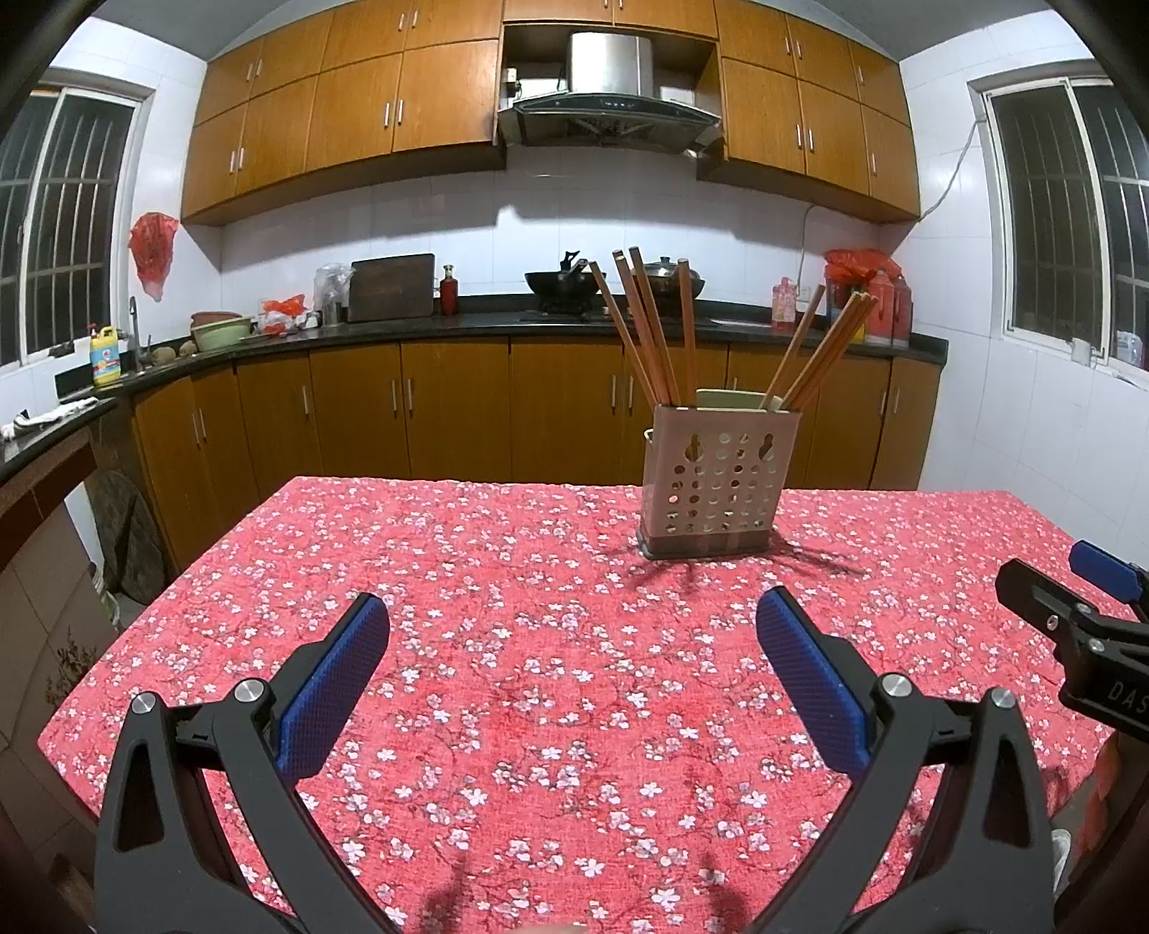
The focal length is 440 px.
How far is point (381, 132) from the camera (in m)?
1.266
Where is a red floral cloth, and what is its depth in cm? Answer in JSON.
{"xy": [572, 734], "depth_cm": 22.1}
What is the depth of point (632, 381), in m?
1.497
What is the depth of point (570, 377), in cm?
147.9
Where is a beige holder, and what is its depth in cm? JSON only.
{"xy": [716, 465], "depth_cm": 36.7}
